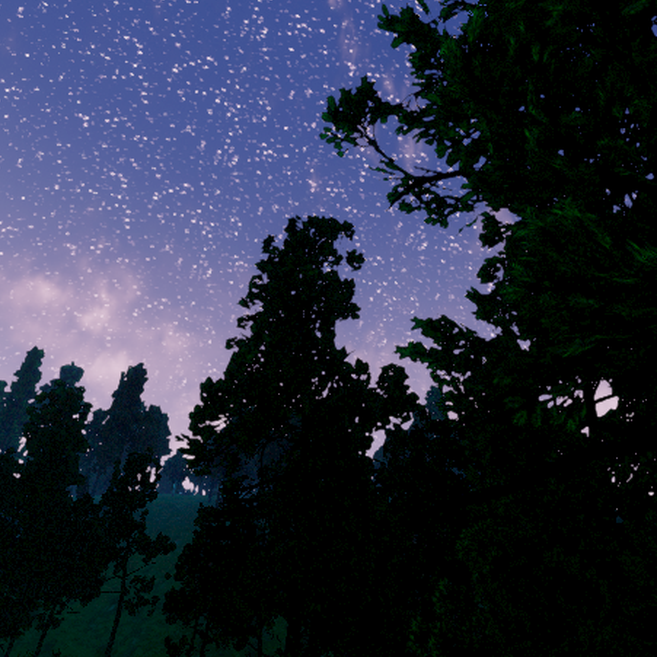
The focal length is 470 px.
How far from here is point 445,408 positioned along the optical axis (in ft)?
52.7

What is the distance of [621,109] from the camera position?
201 inches

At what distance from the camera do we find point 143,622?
269 ft

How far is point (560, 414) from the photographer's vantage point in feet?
20.9

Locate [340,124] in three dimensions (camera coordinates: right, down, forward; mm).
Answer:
(304, -4913, 11139)

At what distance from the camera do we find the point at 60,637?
7737cm

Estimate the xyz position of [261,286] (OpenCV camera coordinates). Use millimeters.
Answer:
(-6703, -4372, 47969)

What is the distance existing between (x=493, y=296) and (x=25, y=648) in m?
92.0

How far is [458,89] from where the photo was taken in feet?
18.0

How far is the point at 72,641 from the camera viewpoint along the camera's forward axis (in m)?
76.5

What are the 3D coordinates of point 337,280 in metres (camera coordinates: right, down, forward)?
(1.02, -5.06, 48.41)

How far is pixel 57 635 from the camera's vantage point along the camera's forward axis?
3060 inches

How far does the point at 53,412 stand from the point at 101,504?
22.5 meters

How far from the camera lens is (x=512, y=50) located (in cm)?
531
